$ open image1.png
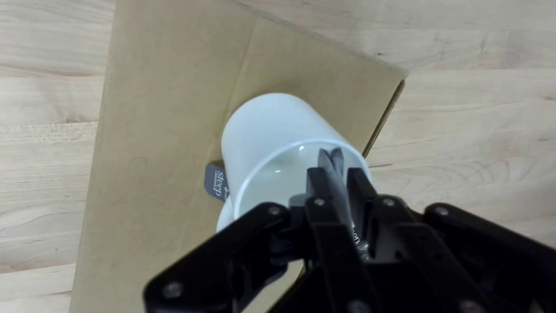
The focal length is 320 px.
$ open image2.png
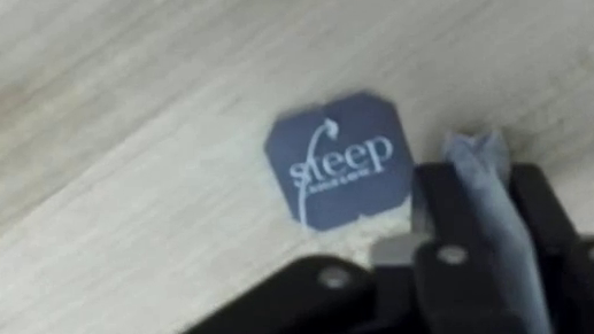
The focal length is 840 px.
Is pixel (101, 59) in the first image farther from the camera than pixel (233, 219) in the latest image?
Yes
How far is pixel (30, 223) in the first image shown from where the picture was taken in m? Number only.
0.326
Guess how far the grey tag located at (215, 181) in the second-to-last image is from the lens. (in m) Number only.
0.249
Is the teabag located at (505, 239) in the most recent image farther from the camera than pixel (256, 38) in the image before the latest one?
No
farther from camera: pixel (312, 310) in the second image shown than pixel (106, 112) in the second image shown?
No
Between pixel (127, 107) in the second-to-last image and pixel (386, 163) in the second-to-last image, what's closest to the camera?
pixel (127, 107) in the second-to-last image
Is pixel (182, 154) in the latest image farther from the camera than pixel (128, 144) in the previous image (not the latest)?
No
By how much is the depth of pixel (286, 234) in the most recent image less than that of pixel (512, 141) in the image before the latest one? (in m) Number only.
0.274
